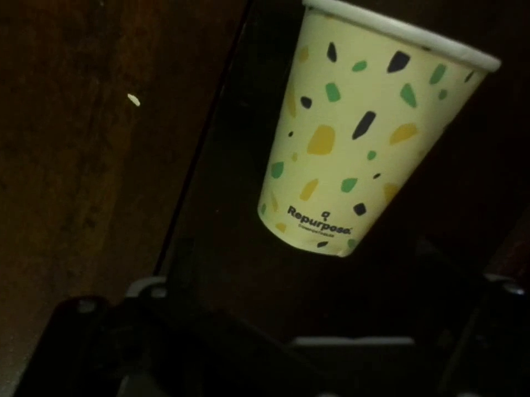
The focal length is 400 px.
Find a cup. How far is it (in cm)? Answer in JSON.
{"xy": [383, 81], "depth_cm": 16.1}
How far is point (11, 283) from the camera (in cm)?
28.1
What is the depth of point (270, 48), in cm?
22.6
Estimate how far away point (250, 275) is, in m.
0.283
